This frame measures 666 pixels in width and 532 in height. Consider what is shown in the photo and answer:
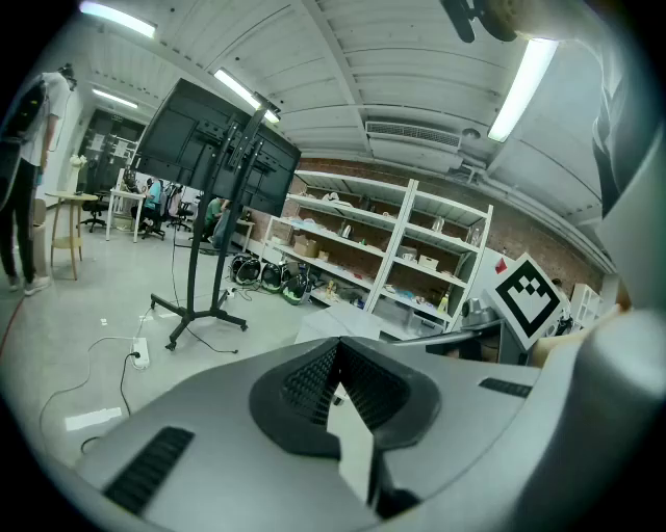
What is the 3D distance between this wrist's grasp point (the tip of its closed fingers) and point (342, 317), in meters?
1.330

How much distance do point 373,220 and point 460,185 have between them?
5.514ft

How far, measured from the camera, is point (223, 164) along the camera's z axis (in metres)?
0.882

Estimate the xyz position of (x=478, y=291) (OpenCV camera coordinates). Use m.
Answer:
(1.701, 0.347, 1.483)

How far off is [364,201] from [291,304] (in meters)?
1.726

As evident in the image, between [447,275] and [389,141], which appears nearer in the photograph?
[447,275]

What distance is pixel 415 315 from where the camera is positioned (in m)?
1.762

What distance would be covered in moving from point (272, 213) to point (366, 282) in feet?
4.530

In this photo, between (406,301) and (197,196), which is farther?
(197,196)

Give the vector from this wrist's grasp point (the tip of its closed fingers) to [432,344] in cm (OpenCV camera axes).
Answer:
(8.4, 2.4, 1.6)

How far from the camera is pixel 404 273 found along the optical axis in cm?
240.6

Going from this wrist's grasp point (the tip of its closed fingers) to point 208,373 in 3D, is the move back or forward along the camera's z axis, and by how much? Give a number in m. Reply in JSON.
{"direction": "back", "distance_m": 0.054}

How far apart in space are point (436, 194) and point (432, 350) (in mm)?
2893

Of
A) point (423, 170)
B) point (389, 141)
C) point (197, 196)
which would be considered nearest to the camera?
point (389, 141)

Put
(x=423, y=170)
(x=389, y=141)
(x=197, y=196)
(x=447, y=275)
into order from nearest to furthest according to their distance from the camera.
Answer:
(x=447, y=275) → (x=389, y=141) → (x=423, y=170) → (x=197, y=196)

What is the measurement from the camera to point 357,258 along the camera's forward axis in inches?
107.06

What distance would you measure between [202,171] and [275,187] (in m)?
0.619

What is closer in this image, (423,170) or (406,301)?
(406,301)

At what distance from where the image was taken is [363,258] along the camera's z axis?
8.796 ft

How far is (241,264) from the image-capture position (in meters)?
2.050

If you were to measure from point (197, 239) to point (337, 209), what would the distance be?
1989 mm

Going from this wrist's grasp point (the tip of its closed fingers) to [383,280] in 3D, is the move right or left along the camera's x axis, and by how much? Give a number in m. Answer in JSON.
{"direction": "right", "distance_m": 0.590}

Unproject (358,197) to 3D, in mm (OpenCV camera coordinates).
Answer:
(427, -1162, 2709)

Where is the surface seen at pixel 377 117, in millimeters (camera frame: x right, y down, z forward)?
(638, -2179, 1843)

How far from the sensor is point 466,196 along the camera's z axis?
2.031 meters

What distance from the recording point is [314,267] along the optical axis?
2802 millimetres

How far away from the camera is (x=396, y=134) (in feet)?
5.724
